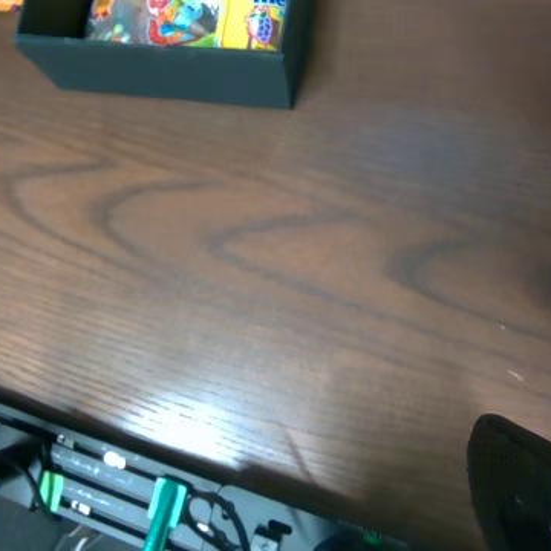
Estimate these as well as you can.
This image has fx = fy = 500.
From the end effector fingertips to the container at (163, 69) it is 12.7 inches.
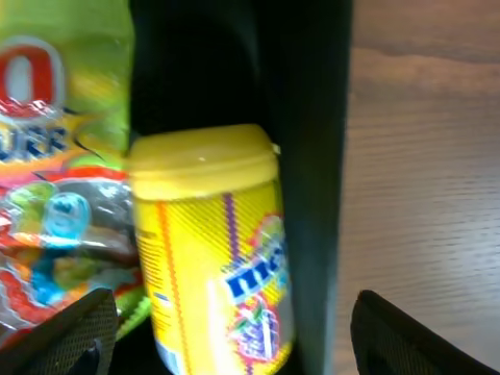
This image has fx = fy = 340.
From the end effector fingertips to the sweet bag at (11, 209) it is 3.7 inches.
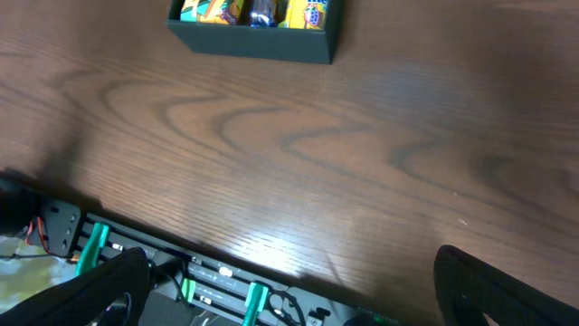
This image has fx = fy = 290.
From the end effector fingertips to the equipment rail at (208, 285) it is 12.1 inches.
